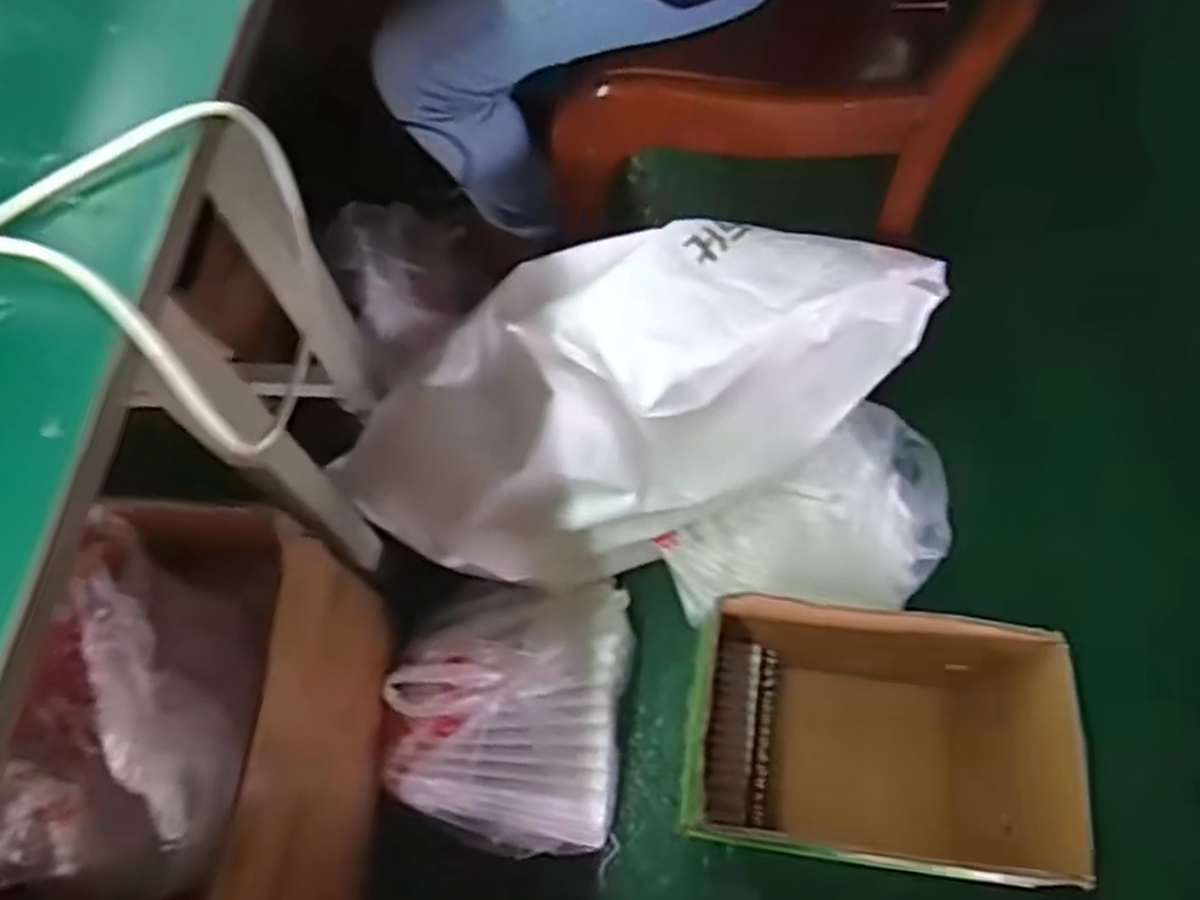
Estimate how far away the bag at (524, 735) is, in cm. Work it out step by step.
Edges: (513, 586), (513, 857)
Physical size: about 30.9 cm
Size in pixels = 857 - 586 = 271 px
Focal length: about 820 px
Distance from the camera = focal length * physical size / size in pixels = 820 * 30.9 / 271 = 93.5 cm
